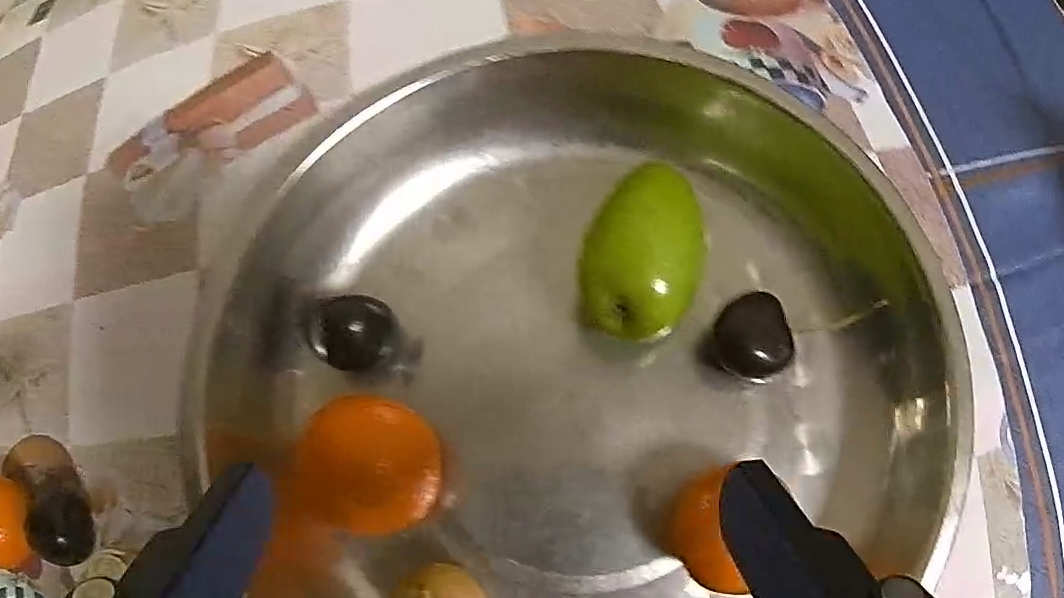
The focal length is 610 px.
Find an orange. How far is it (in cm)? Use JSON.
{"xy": [697, 545], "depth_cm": 14.8}
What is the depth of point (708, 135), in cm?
19.9
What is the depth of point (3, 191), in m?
0.242
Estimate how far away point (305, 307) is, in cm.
19.7
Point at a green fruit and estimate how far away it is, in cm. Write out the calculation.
Location: (642, 260)
Opposite edges: (587, 232), (702, 271)
Size in the image = √((702 - 587)² + (271 - 232)²) = 121 px
True size ≈ 3.5 cm
Distance = focal length × true size / size in the image = 610 × 3.5 / 121 = 17.6 cm
